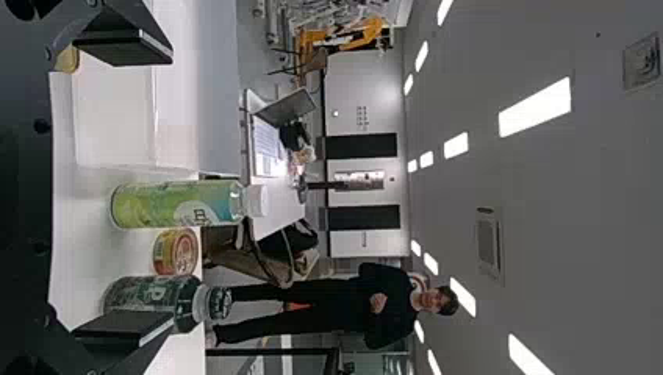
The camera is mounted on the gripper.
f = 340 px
depth difference (the spot at (518, 153) farther than the spot at (271, 119)): 6 ft
range to the spot at (387, 319): 7 ft
Euclidean distance the spot at (510, 186) to the spot at (588, 303): 5 ft
the spot at (510, 186) z-depth: 12 ft
depth of the spot at (588, 303): 8 ft
estimated 3D distance, the spot at (125, 205) to the spot at (271, 119): 4 ft
distance from camera to the spot at (200, 17): 2 ft
line length the spot at (518, 153) to the spot at (200, 17): 11 ft
